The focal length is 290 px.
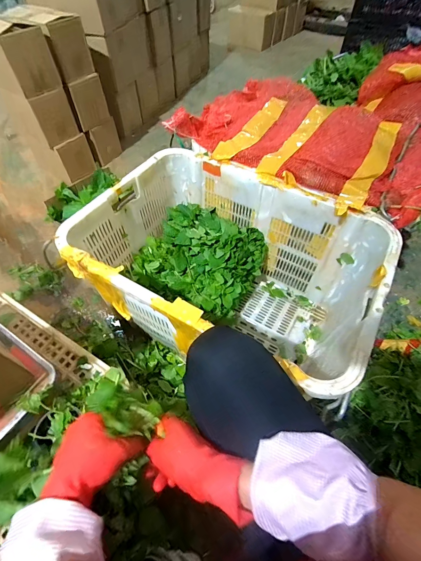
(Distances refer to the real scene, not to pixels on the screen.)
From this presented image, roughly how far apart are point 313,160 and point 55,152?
39.24 inches

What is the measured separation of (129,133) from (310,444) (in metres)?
1.544

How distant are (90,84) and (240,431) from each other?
1.319 m

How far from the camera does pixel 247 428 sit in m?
0.403

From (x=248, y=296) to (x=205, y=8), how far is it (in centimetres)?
170.1

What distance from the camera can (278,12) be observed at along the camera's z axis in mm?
1972

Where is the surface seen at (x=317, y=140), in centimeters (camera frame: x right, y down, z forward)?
(28.0, -36.4, 76.1)

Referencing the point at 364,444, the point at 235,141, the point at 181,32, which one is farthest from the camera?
the point at 181,32

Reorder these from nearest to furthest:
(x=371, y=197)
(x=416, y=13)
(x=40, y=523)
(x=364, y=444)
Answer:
1. (x=40, y=523)
2. (x=364, y=444)
3. (x=371, y=197)
4. (x=416, y=13)

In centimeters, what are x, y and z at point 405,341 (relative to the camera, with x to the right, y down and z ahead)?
(55.7, 17.4, 83.2)

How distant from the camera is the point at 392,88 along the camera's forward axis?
2.880 ft

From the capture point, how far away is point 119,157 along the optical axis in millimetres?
1368

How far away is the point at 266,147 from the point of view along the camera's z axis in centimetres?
79.6

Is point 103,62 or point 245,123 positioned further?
point 103,62

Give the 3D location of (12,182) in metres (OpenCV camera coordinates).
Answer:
(-0.861, -0.428, 1.270)

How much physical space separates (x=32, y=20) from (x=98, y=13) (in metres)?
0.259

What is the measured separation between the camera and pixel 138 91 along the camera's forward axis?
143.2 centimetres

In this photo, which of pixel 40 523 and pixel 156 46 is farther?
pixel 156 46

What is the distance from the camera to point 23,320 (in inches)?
28.53

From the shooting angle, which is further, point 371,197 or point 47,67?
point 47,67

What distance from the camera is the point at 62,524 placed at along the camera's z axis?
0.893 feet

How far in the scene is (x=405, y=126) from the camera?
84.4 centimetres

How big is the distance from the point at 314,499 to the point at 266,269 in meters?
0.714
